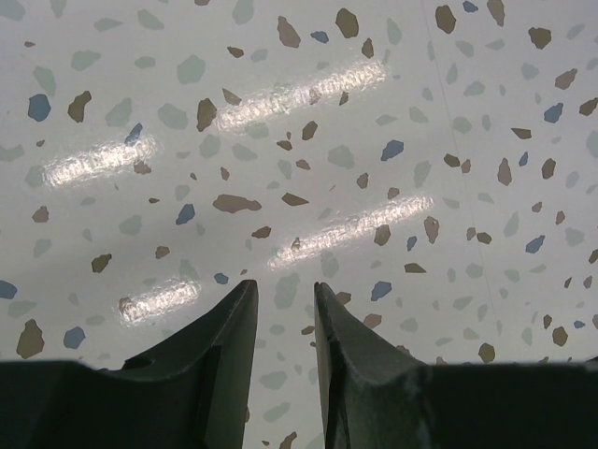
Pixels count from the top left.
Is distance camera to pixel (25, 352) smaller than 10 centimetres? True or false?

False

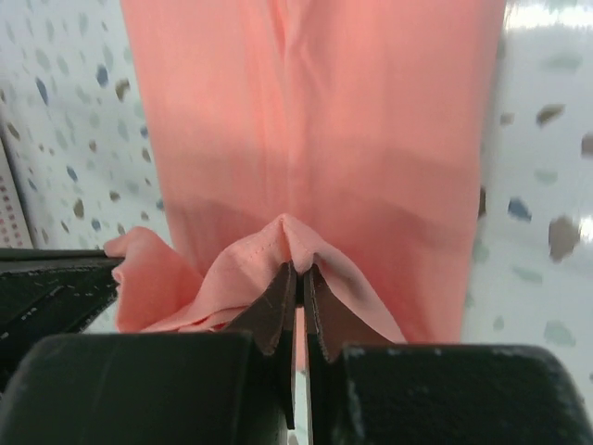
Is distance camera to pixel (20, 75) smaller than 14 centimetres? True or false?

False

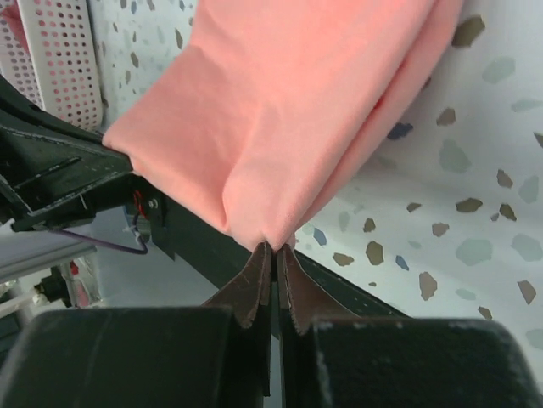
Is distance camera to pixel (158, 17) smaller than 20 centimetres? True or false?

False

